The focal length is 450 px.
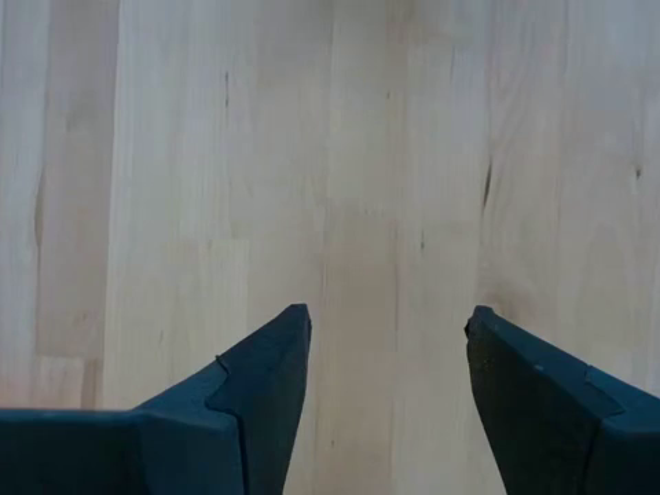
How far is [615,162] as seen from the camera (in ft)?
0.852

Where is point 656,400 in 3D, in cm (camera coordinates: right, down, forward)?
(4.5, 2.1, 5.9)

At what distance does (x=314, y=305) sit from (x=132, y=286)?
11.9cm

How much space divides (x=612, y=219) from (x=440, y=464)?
0.181 metres

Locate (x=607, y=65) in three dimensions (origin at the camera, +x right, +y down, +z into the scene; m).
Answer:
(0.167, -0.110, 0.261)

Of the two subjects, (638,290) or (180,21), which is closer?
(638,290)

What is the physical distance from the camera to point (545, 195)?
0.264m

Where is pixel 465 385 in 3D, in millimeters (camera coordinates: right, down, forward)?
(82, 84, 267)

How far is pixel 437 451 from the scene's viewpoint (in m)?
0.268

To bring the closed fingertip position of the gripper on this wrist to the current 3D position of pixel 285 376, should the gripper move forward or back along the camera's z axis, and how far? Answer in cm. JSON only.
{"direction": "back", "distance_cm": 3.1}

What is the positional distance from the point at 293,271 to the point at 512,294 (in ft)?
0.440

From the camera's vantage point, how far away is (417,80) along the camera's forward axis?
10.76 inches

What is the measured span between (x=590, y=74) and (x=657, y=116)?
47mm

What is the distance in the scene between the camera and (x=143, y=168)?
0.956 feet

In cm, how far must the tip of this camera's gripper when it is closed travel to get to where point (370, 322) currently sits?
16.7

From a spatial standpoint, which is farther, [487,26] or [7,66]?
[7,66]

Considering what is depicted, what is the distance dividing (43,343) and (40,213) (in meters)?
0.085

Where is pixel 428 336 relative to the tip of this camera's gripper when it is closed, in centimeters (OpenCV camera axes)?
(4.6, 3.4, 16.1)

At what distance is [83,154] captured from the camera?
0.971 ft

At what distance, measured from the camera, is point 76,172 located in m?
0.296

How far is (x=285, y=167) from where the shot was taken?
0.923 ft

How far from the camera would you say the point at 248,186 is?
0.284m

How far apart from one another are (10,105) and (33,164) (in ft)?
0.142

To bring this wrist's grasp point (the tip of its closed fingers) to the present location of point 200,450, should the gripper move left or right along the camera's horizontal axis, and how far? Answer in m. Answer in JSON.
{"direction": "left", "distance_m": 0.027}
